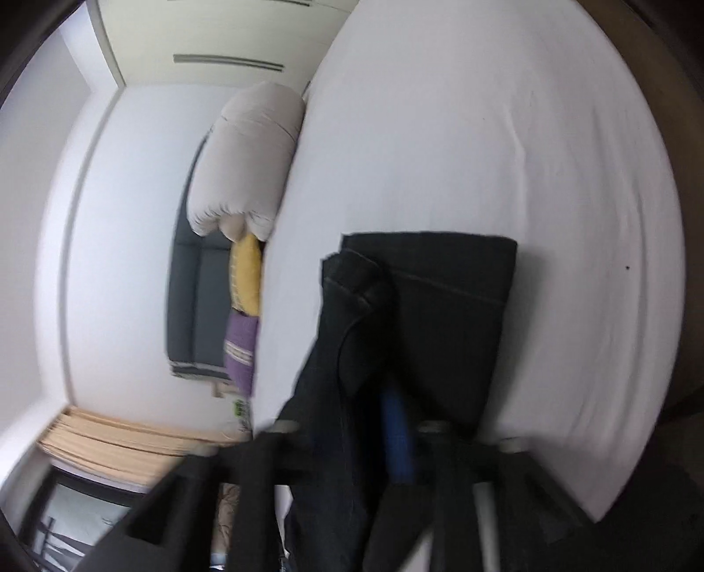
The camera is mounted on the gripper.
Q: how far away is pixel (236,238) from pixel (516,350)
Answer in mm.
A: 1492 mm
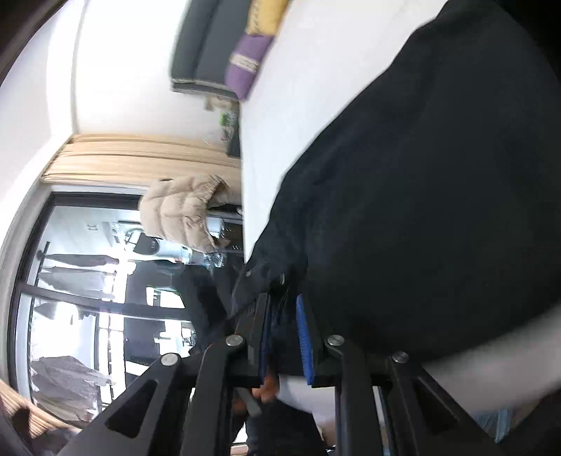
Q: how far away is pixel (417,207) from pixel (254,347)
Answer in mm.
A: 132 mm
